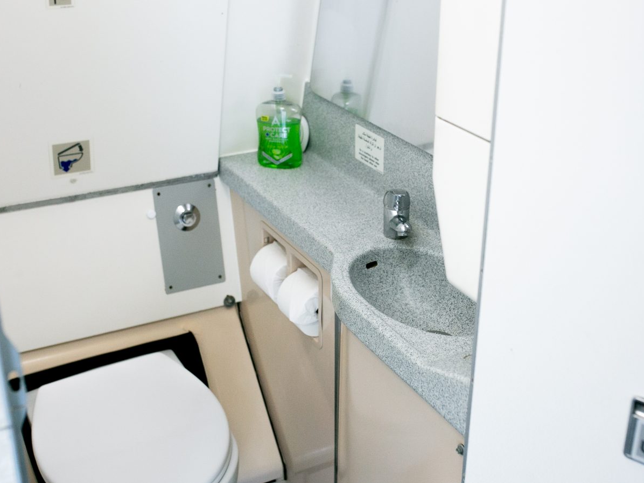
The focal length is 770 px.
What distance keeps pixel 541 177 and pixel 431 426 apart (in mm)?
576

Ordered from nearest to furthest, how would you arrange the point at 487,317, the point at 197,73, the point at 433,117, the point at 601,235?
the point at 601,235 < the point at 487,317 < the point at 433,117 < the point at 197,73

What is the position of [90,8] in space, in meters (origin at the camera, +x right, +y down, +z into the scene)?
(-0.45, -0.46, 1.53)

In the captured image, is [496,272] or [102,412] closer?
[496,272]

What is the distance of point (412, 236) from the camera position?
1.50m

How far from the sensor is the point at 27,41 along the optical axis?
152cm

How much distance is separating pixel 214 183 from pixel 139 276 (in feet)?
1.01

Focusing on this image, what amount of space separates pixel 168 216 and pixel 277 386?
520 mm

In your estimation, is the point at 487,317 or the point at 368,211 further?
the point at 368,211

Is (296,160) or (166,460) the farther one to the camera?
(296,160)

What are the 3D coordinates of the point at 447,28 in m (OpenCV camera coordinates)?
(0.16, -0.27, 0.98)

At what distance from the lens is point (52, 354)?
6.49 ft

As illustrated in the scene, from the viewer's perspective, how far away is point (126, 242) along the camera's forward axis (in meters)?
1.96

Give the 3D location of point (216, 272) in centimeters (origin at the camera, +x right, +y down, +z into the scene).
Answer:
(-29, 9, 212)

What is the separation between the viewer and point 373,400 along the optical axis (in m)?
1.36

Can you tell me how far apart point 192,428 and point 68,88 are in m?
0.76

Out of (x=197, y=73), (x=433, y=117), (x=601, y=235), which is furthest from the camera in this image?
(x=197, y=73)

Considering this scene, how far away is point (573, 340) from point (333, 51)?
120 centimetres

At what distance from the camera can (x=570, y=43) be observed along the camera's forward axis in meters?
0.66

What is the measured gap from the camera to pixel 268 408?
211cm

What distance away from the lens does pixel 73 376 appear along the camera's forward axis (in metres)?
1.77

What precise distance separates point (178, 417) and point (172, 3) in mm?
864

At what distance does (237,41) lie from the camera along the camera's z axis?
1.78 meters
